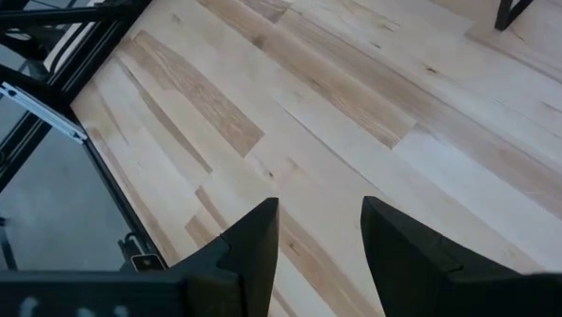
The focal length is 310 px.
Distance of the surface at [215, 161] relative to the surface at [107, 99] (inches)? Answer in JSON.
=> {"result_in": 12.0}
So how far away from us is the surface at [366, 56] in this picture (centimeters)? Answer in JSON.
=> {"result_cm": 39.6}
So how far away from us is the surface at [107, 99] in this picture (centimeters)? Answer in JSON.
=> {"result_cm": 60.8}
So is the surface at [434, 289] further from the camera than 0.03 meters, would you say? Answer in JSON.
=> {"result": true}
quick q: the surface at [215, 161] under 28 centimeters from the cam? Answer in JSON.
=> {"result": false}
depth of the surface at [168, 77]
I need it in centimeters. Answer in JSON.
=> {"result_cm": 54.8}
